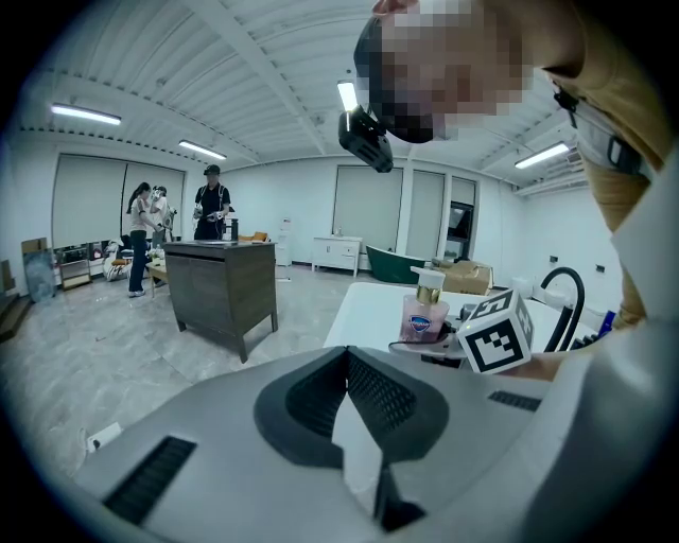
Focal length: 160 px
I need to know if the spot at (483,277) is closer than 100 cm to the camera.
no
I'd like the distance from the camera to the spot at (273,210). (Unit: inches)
approx. 149.4 in
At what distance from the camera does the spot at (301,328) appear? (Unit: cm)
approx. 139.5 cm
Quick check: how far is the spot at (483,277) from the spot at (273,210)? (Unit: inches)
approx. 181.2 in
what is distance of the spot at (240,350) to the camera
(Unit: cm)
approx. 88.2 cm
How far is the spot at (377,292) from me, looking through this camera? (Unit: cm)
approx. 85.2 cm
